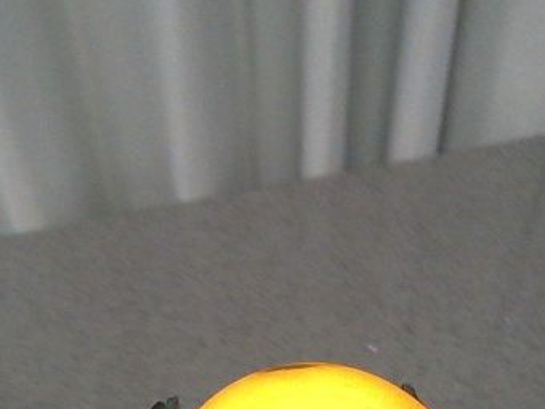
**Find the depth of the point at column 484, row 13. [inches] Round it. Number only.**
22

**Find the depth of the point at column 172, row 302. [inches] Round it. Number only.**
17

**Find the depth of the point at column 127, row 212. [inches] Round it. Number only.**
21

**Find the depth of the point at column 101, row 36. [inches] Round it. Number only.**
19

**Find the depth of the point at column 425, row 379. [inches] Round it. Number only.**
15

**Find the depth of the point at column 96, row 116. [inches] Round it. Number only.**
20

